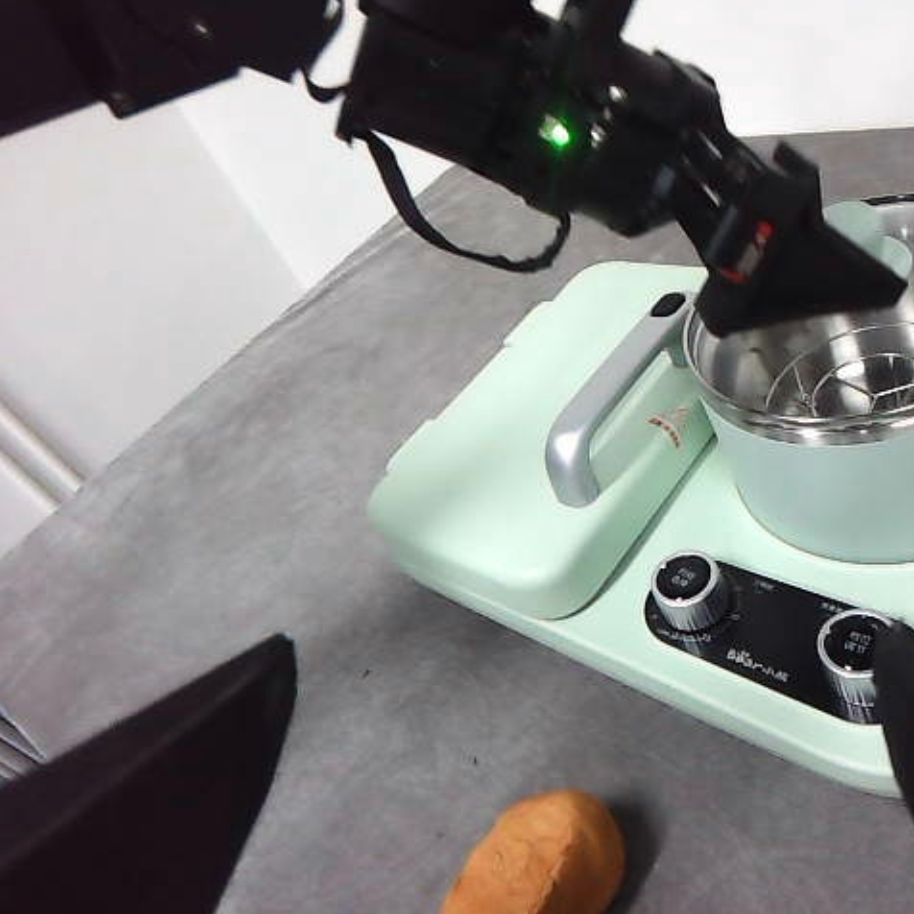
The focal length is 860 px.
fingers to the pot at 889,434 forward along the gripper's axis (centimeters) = 21.2
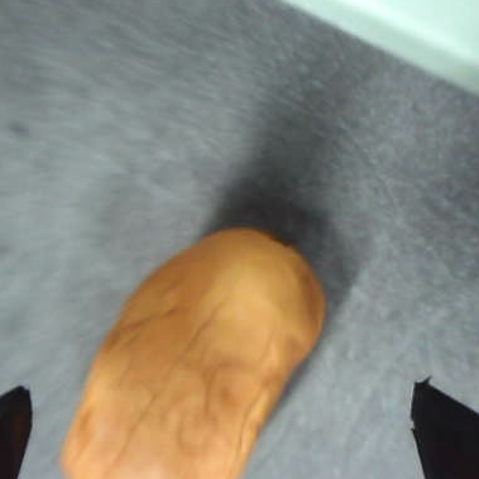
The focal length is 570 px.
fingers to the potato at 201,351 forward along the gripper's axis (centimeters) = 1.6
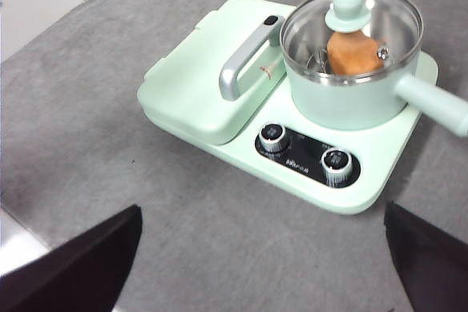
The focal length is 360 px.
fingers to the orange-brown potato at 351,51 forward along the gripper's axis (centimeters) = 30.4
